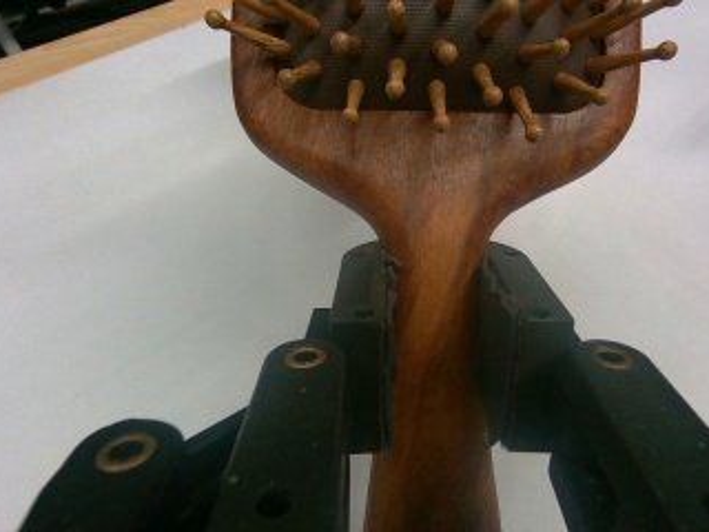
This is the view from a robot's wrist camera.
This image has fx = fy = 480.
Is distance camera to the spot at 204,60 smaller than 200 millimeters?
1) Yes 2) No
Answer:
2)
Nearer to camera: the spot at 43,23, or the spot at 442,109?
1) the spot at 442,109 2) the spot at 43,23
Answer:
1)
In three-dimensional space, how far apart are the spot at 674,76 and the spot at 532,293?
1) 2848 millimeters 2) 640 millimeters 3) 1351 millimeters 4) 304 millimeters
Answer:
4)
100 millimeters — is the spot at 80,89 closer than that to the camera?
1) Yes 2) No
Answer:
2)
